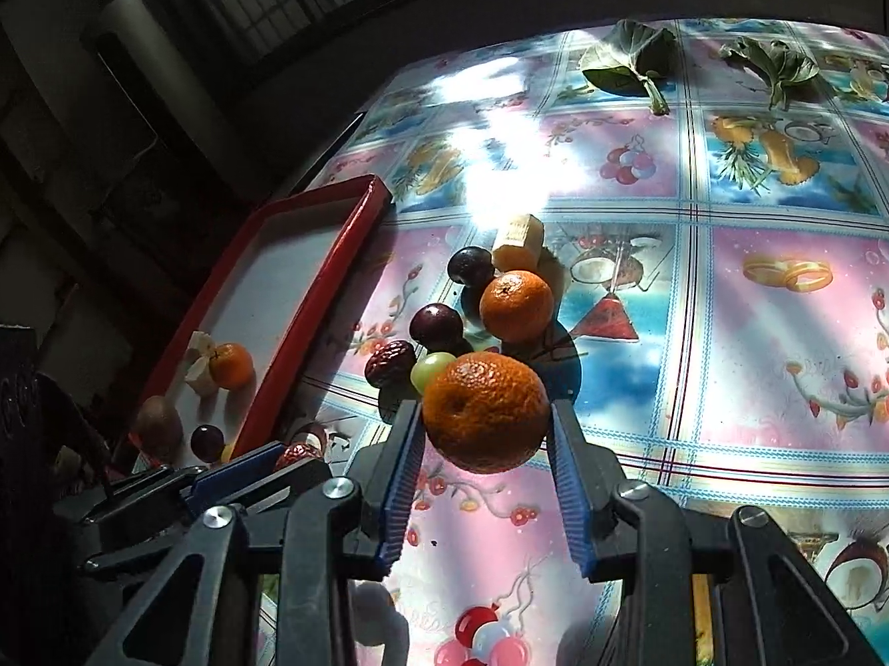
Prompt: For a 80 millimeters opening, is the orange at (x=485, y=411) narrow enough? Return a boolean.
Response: true

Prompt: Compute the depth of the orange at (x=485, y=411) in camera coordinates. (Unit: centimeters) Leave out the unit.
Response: 10.9

